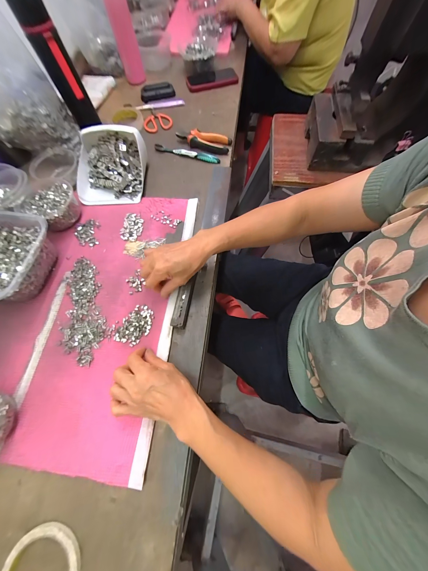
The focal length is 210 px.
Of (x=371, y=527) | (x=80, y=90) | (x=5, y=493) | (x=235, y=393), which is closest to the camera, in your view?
(x=371, y=527)

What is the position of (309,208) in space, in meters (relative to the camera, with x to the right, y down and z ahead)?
(0.159, -0.128, 0.344)

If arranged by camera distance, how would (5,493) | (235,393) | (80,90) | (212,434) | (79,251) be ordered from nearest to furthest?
(212,434) → (5,493) → (79,251) → (80,90) → (235,393)

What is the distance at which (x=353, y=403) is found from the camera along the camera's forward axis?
23.4 centimetres

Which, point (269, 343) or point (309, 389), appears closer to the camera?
point (309, 389)

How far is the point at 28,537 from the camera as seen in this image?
0.907ft

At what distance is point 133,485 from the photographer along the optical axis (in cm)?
28.7

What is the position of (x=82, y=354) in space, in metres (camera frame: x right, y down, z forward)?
(-0.227, 0.119, 0.357)

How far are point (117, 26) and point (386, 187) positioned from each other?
0.876 m

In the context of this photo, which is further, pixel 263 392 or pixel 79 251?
pixel 263 392

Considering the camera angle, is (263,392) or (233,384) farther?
(233,384)

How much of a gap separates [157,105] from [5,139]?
418 millimetres

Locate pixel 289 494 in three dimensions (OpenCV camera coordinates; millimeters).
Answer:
(85, 237, 234)

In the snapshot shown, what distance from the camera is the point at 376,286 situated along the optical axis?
243mm

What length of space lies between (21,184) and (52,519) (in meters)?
0.608

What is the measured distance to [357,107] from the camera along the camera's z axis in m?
0.466

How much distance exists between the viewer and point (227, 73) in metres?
0.710

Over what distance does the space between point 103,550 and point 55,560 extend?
0.207 ft

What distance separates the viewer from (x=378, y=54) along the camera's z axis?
1.278 feet

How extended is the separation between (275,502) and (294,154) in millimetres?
745

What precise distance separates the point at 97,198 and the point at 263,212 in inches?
15.61

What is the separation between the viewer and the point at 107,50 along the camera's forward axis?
2.230 feet

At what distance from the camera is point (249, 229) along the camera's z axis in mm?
354
